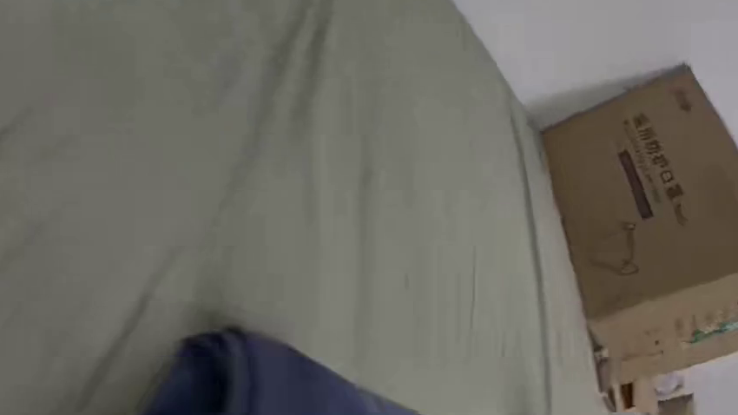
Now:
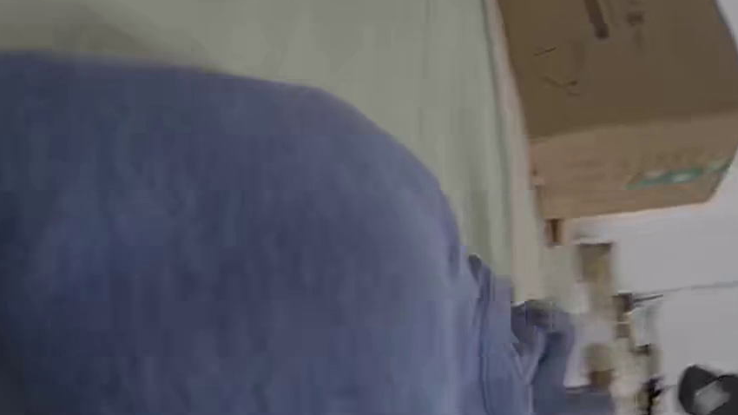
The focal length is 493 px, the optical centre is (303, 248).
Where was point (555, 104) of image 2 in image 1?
[611, 286]
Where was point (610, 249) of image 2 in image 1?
[690, 400]
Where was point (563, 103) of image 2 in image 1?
[618, 283]
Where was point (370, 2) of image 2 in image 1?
[439, 306]
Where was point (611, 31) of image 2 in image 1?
[654, 209]
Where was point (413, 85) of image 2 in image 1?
[468, 343]
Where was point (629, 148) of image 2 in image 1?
[680, 311]
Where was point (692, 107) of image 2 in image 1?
[727, 265]
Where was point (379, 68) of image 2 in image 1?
[445, 345]
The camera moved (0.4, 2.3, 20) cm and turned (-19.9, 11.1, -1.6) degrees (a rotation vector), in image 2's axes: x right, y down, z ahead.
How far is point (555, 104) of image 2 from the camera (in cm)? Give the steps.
Same point in image 1: (611, 286)
Lens distortion: too large to triangulate
Estimated depth ≈ 84.9 cm
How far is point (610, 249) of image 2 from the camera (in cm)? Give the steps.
Same point in image 1: (690, 400)
Lens distortion: too large to triangulate
Estimated depth ≈ 175.1 cm
